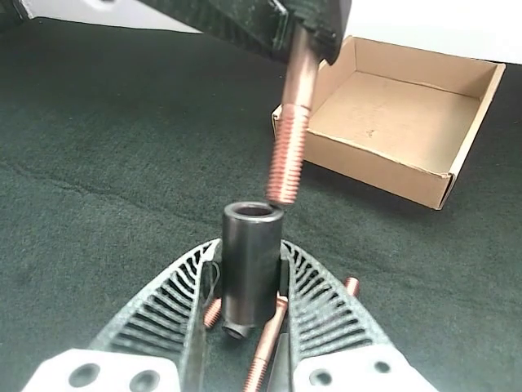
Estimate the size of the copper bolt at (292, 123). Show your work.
Physical size: about 5.8 cm
Edges: (280, 203), (308, 32)
Size in pixels = sqrt((308 - 280)^2 + (203 - 32)^2) = 173 px
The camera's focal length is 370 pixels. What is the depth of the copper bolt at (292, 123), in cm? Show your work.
Depth = focal length * physical size / size in pixels = 370 * 5.8 / 173 = 12.4 cm
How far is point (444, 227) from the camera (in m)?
0.279
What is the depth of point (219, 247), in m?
0.126
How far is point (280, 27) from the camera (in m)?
0.122
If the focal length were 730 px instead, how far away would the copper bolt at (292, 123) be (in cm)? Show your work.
Depth = focal length * physical size / size in pixels = 730 * 5.8 / 173 = 24.5 cm
